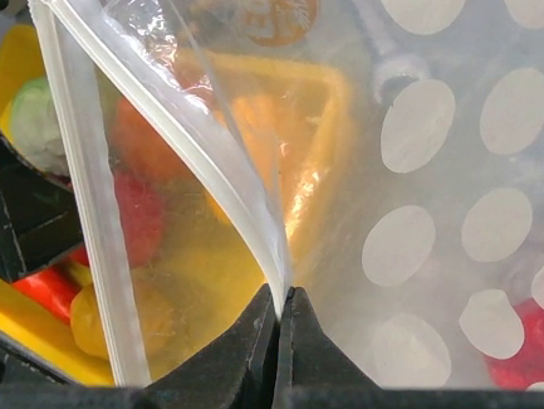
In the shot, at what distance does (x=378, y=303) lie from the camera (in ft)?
0.620

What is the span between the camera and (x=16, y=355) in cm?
50.7

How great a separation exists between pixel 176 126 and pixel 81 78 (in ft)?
0.140

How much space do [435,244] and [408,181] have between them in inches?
1.13

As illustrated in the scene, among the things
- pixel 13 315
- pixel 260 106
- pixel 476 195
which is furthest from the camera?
pixel 13 315

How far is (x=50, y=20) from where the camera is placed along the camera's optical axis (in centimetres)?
13.7

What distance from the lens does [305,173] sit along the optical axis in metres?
0.167

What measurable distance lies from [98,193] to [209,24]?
0.057 metres

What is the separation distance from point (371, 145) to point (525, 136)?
0.070 m

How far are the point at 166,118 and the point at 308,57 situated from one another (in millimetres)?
61

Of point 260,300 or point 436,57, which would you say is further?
point 436,57

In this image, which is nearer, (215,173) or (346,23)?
(215,173)

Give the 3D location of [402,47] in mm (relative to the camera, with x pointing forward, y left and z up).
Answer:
(177, -43, 51)

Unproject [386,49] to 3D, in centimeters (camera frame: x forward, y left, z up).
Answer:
(17.5, -3.7, 5.0)

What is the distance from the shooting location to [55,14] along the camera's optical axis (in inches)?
5.25

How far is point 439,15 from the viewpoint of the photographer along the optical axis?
0.180 m

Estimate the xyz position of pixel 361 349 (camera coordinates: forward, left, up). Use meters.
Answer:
(0.183, -0.031, -0.049)

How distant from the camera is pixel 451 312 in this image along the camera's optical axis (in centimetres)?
20.8

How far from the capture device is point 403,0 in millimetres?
176

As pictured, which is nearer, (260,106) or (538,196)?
(260,106)

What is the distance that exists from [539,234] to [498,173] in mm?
38

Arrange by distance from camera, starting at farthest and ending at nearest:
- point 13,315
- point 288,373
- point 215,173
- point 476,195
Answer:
point 13,315 → point 476,195 → point 215,173 → point 288,373

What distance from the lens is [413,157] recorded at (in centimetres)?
18.7
